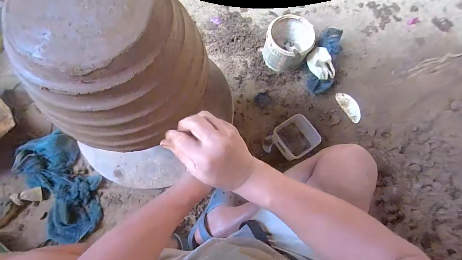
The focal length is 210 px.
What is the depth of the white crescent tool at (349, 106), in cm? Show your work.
Edges: (336, 93), (359, 121)
True size across the line of sight ≈ 15.0 cm
Size in pixels = √((359 − 336)² + (121 − 93)²) = 36 px
Distance from the camera = focal length × true size ÷ size in pixels = 210 × 15.0 ÷ 36 = 87.5 cm
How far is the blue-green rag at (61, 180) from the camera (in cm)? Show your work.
Edges: (35, 138), (87, 236)
True size across the line of sight ≈ 37.6 cm
Size in pixels = √((87 − 35)² + (236 − 138)²) = 111 px
Distance from the camera = focal length × true size ÷ size in pixels = 210 × 37.6 ÷ 111 = 71.1 cm
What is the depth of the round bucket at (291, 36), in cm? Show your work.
Edges: (288, 14), (288, 70)
True size across the line of sight ≈ 22.6 cm
Size in pixels = 70 − 14 = 56 px
Distance from the camera = focal length × true size ÷ size in pixels = 210 × 22.6 ÷ 56 = 84.8 cm
